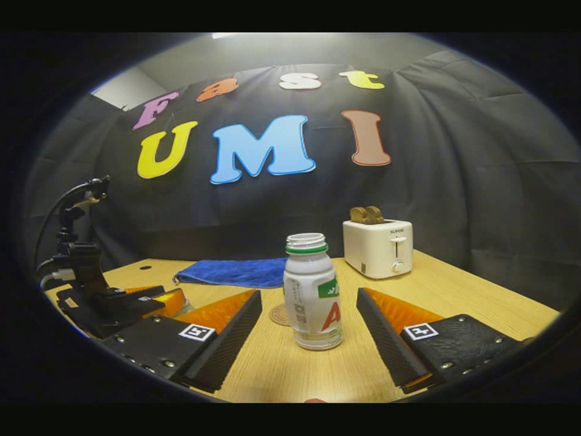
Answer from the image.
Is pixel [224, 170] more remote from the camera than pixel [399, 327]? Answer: Yes.
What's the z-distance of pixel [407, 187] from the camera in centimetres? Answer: 63.2 cm.
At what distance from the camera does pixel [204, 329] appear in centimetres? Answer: 7.3 cm.
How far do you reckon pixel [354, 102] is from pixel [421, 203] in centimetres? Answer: 51.7 cm.
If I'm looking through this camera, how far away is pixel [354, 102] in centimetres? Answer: 64.1 cm.
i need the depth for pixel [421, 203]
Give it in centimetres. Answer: 62.8 cm.
